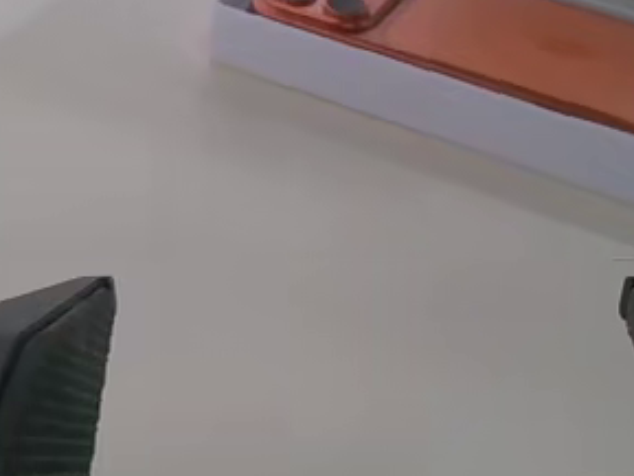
Not the pixel distance, the real one: how far is point 12,426 from point 531,172? Tell me briefly. -> Around 22.3 cm.
What distance separates point 20,66 from the camera? Tell me briefly. -> 27.9 cm, roughly.
What depth would a depth sensor at the camera report for point 12,426? Tell me briefly. -> Close to 6.8 cm.
depth check: point 523,9 vs point 95,395, which is farther
Tell me briefly. -> Point 523,9.
